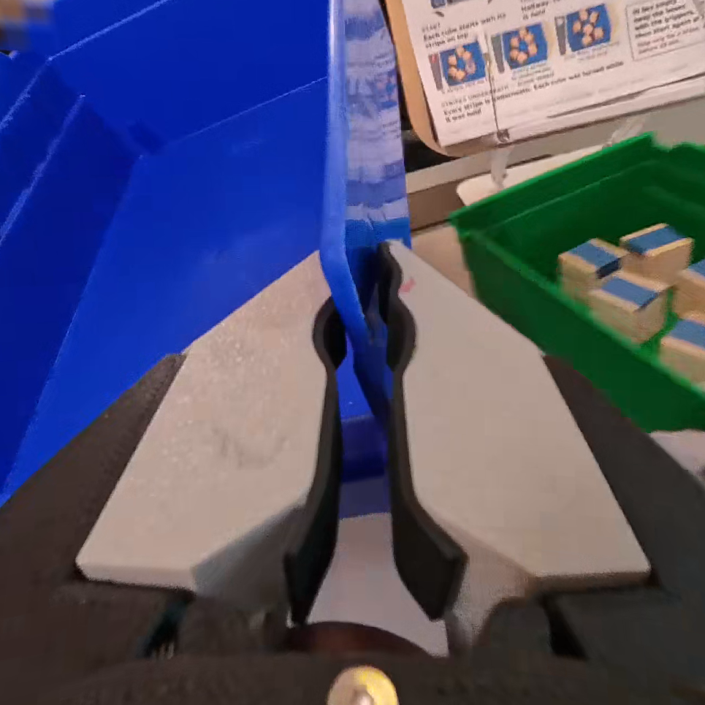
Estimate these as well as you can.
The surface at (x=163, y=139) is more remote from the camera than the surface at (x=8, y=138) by 0.077 metres.
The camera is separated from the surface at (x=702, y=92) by 0.490 metres.
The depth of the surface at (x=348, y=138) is 0.134 metres.
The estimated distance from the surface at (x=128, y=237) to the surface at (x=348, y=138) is 0.230 metres.
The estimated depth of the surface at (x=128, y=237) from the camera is 0.327 metres.
